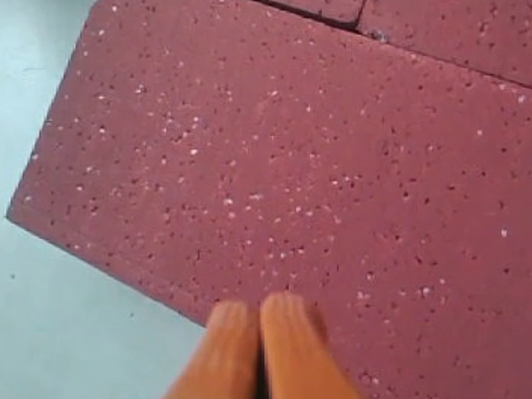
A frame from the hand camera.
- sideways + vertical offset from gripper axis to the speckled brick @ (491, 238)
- 7.4 cm to the right, 3.6 cm down
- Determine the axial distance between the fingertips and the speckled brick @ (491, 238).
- 11.4 cm
